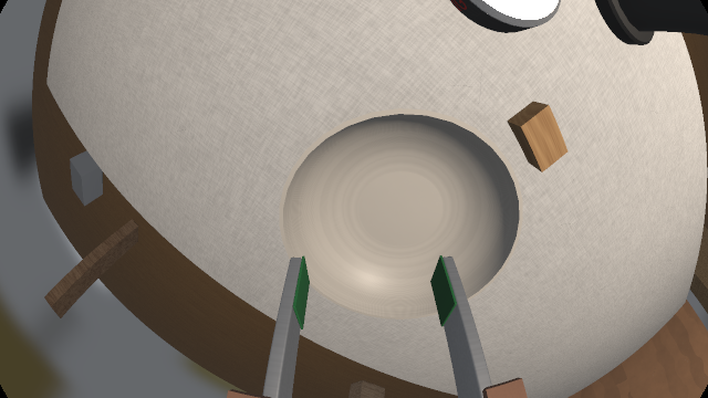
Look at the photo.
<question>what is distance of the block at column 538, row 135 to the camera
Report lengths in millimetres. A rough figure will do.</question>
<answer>137</answer>
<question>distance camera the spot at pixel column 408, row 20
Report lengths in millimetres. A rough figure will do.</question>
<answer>138</answer>
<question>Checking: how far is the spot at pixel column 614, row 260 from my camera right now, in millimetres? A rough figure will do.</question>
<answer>194</answer>
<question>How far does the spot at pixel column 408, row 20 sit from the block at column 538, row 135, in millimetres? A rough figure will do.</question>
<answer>121</answer>
